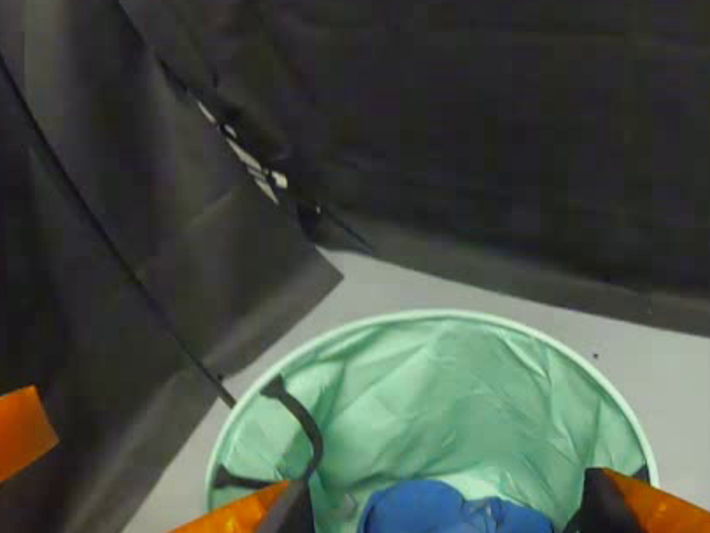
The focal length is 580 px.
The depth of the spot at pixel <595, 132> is 70.9 centimetres.
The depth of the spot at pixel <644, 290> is 93.0 centimetres.
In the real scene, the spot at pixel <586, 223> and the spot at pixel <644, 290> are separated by 20.9 centimetres, point to point.
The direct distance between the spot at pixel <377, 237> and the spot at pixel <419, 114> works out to 38.1 centimetres.
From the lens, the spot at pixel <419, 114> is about 82.8 centimetres away.
